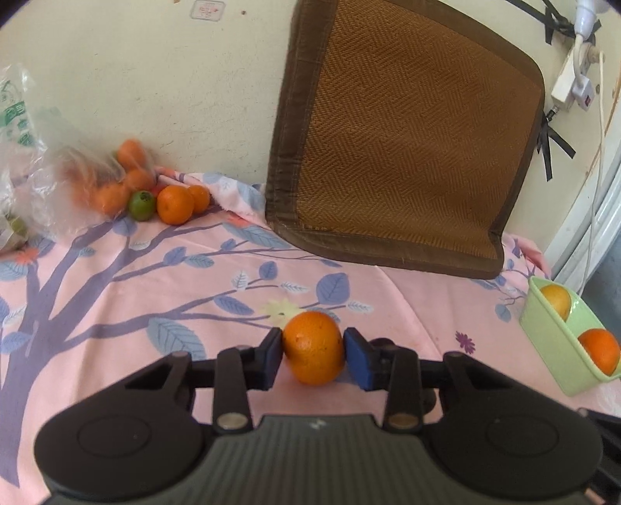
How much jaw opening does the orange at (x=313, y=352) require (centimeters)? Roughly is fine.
about 3 cm
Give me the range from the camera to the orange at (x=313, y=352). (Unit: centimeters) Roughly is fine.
about 13 cm
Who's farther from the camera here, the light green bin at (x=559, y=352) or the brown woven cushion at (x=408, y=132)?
the brown woven cushion
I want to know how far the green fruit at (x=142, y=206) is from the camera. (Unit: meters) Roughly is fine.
about 0.23 m
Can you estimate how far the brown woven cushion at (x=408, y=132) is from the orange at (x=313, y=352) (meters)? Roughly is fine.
about 0.29 m
